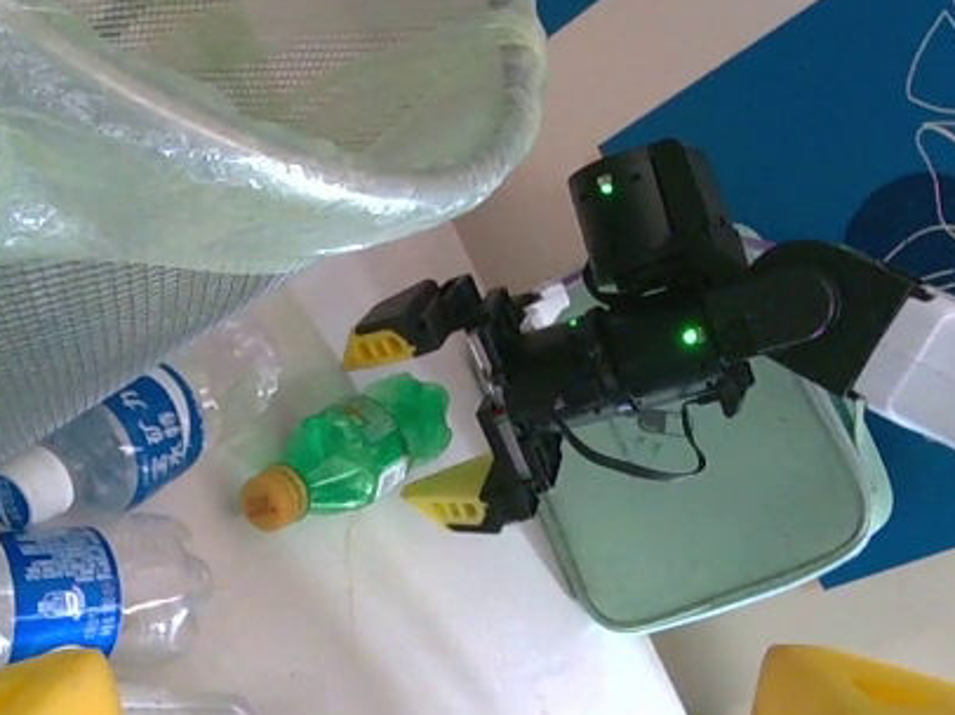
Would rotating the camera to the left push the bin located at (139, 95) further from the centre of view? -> No
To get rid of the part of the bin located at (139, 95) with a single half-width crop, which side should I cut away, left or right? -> Left
